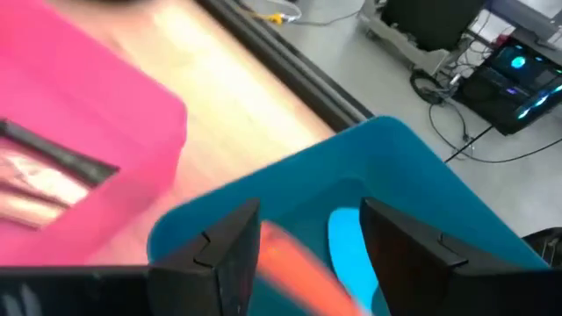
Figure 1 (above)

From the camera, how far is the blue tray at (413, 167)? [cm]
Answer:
22 centimeters
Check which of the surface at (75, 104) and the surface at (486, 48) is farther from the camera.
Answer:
the surface at (486, 48)
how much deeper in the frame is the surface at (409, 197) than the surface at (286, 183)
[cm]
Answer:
4 centimeters
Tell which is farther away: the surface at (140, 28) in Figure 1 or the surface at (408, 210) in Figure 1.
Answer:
the surface at (140, 28) in Figure 1
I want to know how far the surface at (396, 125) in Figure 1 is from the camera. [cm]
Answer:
22 centimeters
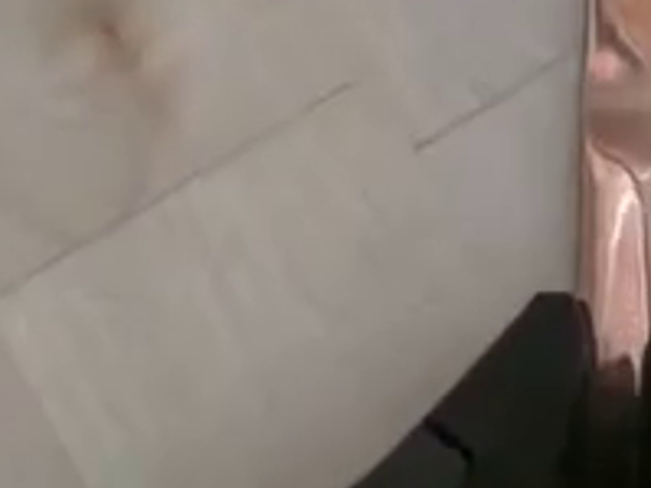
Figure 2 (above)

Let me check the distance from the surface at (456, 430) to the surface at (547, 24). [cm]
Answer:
6 centimeters
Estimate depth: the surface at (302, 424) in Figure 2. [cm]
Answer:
11 centimeters
